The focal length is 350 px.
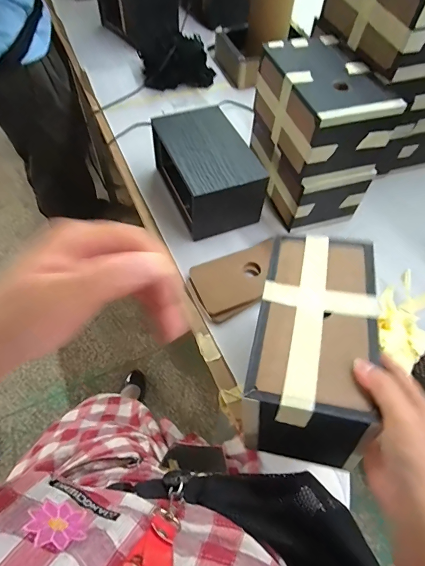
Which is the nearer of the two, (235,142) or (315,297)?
(315,297)

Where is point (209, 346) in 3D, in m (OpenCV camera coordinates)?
(-0.005, 0.096, 0.519)

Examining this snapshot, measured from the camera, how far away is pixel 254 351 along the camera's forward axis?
0.319 m

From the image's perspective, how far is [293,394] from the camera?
0.287 m

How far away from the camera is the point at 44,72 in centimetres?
86.7

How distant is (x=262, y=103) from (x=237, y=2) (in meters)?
0.709

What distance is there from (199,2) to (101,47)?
0.337m

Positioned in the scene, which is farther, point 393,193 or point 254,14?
point 254,14

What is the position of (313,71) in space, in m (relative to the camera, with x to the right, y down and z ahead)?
(0.152, -0.318, 0.525)

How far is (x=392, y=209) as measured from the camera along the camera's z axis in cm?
69.1

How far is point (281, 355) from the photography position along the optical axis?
0.313 m

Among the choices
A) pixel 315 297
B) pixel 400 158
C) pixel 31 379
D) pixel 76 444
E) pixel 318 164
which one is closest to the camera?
pixel 315 297

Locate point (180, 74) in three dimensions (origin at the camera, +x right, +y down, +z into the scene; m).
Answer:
(-0.078, -0.501, 0.838)

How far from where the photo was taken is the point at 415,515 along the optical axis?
0.232 m

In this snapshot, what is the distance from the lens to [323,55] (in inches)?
22.06

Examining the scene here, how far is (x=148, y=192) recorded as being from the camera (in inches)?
28.28

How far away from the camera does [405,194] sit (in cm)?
71.9

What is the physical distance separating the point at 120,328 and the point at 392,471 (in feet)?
3.735

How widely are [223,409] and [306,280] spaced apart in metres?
0.238

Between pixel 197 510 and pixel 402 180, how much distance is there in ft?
2.386

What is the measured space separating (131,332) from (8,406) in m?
0.457

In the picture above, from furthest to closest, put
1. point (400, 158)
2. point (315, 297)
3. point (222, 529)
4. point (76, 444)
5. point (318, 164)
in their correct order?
point (400, 158) > point (318, 164) > point (76, 444) > point (315, 297) > point (222, 529)

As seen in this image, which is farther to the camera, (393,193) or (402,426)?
(393,193)
